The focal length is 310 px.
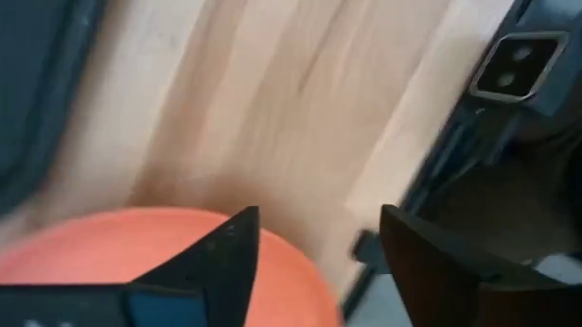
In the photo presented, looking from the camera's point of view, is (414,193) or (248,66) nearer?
(248,66)

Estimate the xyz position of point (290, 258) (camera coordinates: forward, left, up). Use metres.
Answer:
(0.214, 0.001, -0.067)

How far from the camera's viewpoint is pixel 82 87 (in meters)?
0.168

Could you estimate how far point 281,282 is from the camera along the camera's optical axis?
0.225 m

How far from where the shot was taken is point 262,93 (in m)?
0.194

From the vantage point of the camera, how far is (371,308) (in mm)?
281

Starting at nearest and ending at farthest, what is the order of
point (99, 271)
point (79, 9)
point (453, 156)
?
point (79, 9), point (99, 271), point (453, 156)

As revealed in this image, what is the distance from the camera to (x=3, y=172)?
0.159 metres

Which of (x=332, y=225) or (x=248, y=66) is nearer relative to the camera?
(x=248, y=66)

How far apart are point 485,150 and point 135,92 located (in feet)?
0.761

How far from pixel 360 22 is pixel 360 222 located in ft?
0.483

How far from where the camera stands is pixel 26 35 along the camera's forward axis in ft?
0.506

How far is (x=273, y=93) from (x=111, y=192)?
4.68 inches

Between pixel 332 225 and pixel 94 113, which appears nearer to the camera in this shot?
pixel 94 113

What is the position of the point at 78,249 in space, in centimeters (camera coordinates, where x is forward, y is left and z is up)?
(19.0, 13.4, -5.5)

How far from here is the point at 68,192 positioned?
183 mm

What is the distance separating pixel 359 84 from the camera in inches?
8.23

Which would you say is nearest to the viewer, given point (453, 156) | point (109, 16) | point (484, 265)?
point (484, 265)

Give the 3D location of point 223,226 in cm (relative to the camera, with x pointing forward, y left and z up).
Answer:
(8.5, 1.9, -1.7)

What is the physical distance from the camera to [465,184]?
0.242 meters

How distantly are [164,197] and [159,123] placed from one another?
0.159 ft

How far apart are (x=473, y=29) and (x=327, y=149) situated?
135 mm

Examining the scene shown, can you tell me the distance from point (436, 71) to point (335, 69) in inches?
3.10
